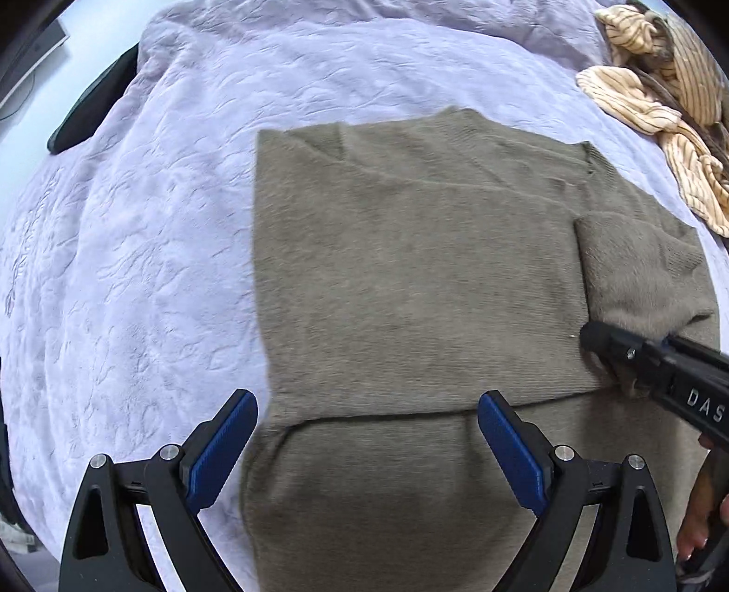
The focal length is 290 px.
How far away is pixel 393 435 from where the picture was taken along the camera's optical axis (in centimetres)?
11.7

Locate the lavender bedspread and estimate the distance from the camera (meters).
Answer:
(132,274), 0.142 meters

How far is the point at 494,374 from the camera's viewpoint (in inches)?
4.70

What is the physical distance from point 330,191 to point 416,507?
0.546ft

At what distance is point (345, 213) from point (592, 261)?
5.93 inches

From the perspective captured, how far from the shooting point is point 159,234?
0.150 meters

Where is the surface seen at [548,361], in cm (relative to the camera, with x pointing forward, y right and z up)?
(12.1, 9.3, -3.2)

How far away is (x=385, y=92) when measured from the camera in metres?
0.182

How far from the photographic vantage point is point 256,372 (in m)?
0.126

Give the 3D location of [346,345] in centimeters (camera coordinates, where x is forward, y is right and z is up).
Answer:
(12.4, -0.8, -2.2)

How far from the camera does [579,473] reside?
5.0cm

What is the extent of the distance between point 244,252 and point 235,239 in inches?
0.43

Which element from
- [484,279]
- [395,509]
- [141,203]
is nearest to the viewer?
[395,509]

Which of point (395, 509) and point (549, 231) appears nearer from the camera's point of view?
point (395, 509)

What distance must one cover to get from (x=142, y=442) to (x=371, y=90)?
287mm

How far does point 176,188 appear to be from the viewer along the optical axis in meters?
0.160

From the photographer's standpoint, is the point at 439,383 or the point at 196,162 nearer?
the point at 439,383

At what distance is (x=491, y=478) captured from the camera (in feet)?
0.343
